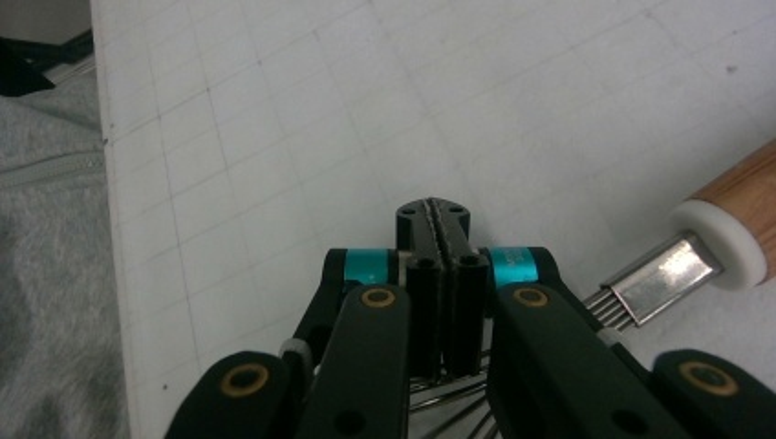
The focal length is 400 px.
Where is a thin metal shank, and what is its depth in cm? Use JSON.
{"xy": [674, 269], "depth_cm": 9.1}
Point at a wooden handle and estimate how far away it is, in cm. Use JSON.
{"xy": [753, 211], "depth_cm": 8.5}
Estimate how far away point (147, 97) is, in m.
0.167
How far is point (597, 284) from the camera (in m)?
0.099
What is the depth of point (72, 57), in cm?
130.8
